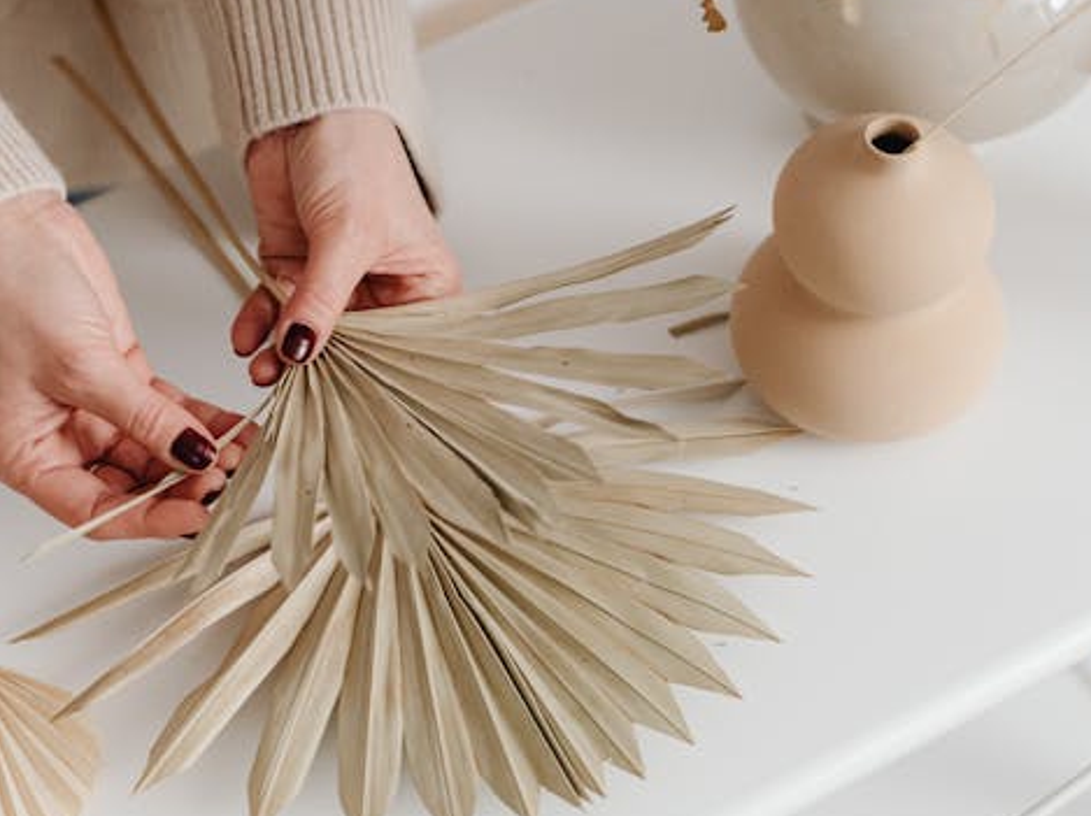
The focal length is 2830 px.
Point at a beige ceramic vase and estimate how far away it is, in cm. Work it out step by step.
Pixel: (873, 284)
Edge pixels: (845, 440), (901, 117)
Span in pixels = sqrt((901 - 845)^2 + (440 - 117)^2) = 328 px
True span: about 13.0 cm
Distance from the camera = focal length * true span / span in pixels = 2830 * 13.0 / 328 = 112.2 cm
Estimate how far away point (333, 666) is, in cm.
111.2
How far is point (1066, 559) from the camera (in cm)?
114.3
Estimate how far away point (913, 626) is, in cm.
113.4
